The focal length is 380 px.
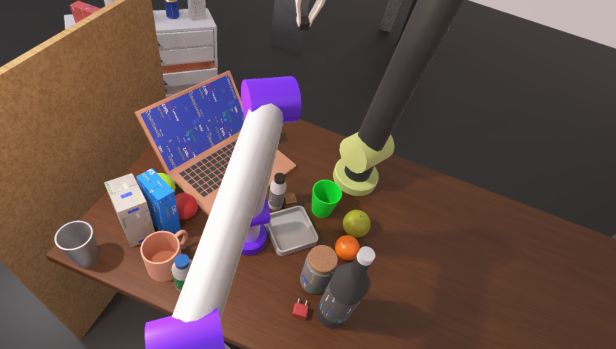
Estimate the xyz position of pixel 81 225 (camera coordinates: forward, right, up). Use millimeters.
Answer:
(848, -507, -115)

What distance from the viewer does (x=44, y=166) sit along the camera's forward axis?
1.056 m

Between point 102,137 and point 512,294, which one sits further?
point 102,137

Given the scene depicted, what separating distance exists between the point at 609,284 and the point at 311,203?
898mm

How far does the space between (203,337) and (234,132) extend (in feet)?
2.874

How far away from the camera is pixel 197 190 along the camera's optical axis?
105.8 cm

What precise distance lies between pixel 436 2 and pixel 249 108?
1.394 feet

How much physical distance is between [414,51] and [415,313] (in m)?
0.626

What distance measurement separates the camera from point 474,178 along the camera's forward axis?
260.6 centimetres

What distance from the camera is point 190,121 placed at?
1100 millimetres

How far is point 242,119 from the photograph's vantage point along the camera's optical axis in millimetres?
1221

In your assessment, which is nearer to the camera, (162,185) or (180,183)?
(162,185)

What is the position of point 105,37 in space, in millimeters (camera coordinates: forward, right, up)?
(1092, -584, 395)

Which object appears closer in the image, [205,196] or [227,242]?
[227,242]

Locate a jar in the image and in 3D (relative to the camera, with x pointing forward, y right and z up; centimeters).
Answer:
[318,269], at (84.2, 2.3, -21.1)

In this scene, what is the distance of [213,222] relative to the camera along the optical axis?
18.25 inches

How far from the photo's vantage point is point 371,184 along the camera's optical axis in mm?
1150

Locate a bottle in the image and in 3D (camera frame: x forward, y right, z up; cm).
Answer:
(277, 192), at (101.0, -8.2, -4.8)

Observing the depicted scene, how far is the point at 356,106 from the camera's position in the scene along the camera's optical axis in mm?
2893

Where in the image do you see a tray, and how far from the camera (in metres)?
[291,230], 1.037 metres
